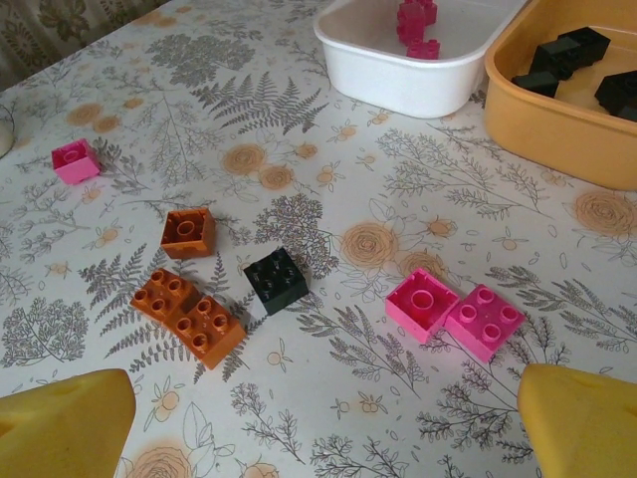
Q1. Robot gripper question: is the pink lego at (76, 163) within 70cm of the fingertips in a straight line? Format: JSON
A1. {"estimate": true}

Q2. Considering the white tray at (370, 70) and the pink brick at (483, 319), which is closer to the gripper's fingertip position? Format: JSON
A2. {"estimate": "pink brick"}

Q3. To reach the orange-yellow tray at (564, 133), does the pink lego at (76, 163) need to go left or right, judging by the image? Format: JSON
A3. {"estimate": "right"}

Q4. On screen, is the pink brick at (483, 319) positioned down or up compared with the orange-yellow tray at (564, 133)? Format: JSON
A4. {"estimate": "down"}

